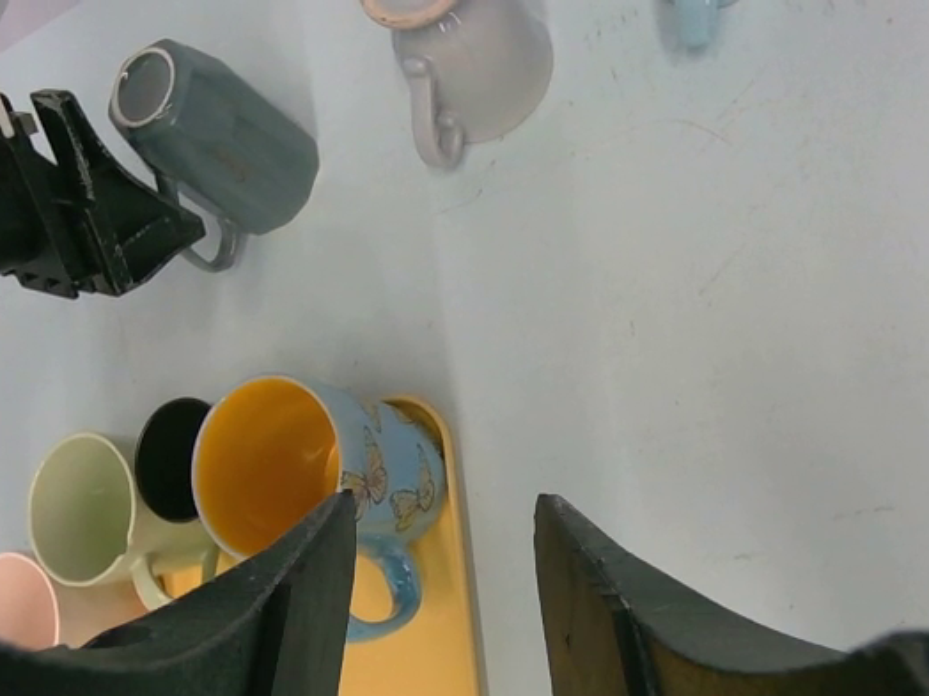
**Relative to the gripper, how far over to the left or right is the grey mug seen at (215, 142)? Round it. Answer in a sentence.**
With respect to the gripper tips, the lateral displacement of the grey mug seen at (215, 142) is 0.13 m to the left.

**Which side would I find the light blue mug seen at (286, 441) on relative to my fingers, left or right? Answer in a sentence.**
With respect to the fingers, the light blue mug seen at (286, 441) is located on the left.

**find the forward offset of the light blue mug seen at (286, 441) from the fingertips along the gripper's pointing direction
Round it. Answer in a sentence.**
Measured along the approach axis, the fingertips are short of the light blue mug seen at (286, 441) by 0.15 m.

**which way to nudge the arm for the pink mug seen at (9, 603), left or right
Answer in a sentence.**
Compared with the jaws, the pink mug seen at (9, 603) is off to the left.

**For this image, determine the depth of the grey mug seen at (215, 142). Round it. Answer in a sentence.**
Measured from the camera, the grey mug seen at (215, 142) is 0.39 m away.

